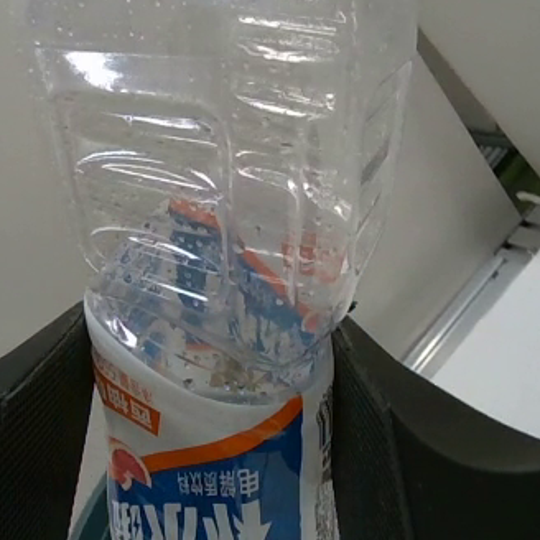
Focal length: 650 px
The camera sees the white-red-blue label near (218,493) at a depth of 0.13 m.
